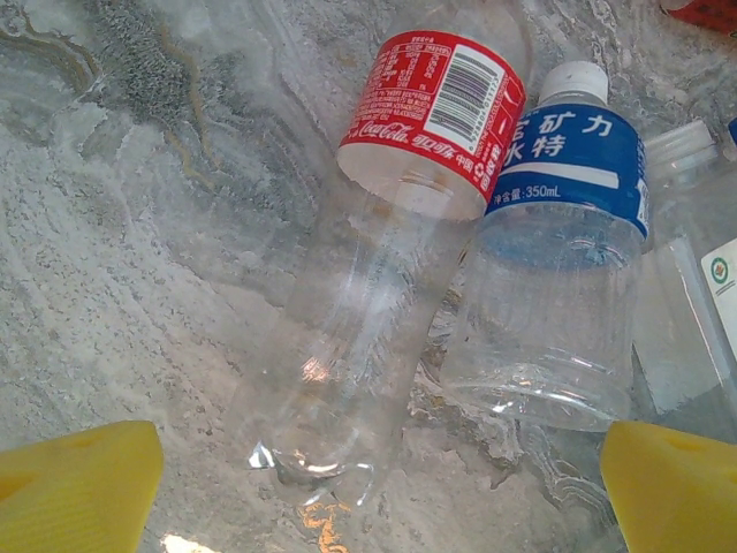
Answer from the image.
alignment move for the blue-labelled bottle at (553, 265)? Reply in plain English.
6.1 cm to the right and 0.7 cm up should do it.
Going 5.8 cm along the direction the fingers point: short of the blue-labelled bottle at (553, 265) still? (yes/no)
yes
